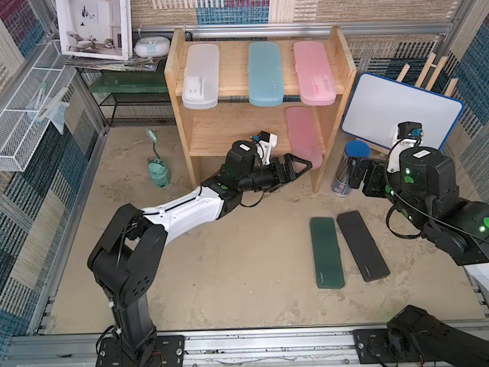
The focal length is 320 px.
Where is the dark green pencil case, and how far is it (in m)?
(329, 272), 0.847 m
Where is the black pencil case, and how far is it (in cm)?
(354, 230), 94.1 cm
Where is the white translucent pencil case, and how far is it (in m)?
(200, 86), 0.676 m
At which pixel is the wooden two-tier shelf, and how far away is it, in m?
(220, 91), 0.697 m
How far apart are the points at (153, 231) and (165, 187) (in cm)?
57.3
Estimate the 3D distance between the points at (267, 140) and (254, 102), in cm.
16.3
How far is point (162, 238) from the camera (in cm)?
47.7
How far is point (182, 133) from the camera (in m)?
0.799
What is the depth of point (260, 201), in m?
0.764
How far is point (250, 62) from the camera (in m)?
0.738
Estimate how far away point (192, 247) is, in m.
0.929
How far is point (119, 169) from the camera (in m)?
1.109
